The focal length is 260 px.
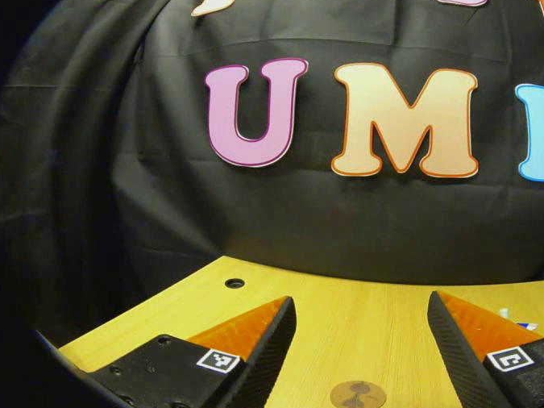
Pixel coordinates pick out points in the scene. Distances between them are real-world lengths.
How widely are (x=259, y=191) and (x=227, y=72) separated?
1.220 feet

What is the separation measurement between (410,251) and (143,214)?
2.668 feet

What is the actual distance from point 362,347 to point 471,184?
0.46 meters

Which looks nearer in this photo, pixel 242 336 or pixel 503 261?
pixel 242 336

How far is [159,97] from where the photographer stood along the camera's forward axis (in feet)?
2.29

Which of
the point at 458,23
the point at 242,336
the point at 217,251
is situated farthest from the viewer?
the point at 217,251

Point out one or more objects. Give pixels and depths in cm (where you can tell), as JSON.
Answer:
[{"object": "desk", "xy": [364, 310], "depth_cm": 48.6}, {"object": "coaster", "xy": [358, 397]}]

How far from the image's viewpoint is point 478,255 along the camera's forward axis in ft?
1.50

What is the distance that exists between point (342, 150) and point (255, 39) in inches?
16.94

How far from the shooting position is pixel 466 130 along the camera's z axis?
1.400 ft

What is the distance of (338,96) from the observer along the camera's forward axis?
20.79 inches

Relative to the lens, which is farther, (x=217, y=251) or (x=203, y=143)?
(x=217, y=251)

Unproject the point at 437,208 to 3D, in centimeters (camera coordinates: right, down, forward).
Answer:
(36.5, 1.6, 49.0)

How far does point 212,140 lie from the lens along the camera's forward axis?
2.203 ft

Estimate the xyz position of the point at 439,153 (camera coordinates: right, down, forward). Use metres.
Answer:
(0.360, -0.126, 0.464)

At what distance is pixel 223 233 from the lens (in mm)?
757

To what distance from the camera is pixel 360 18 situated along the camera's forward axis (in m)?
0.47

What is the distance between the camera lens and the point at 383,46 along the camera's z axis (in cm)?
46.5
